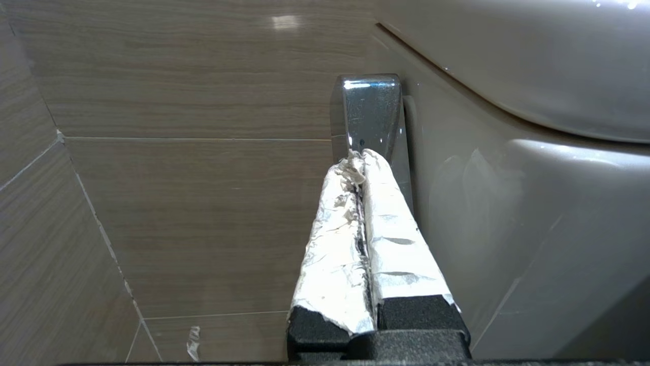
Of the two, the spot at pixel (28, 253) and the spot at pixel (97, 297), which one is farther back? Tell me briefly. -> The spot at pixel (97, 297).
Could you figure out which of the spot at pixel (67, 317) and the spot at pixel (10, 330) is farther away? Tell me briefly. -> The spot at pixel (67, 317) is deeper.
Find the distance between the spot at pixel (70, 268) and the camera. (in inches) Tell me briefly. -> The camera is 17.9 inches from the spot at pixel (70, 268).
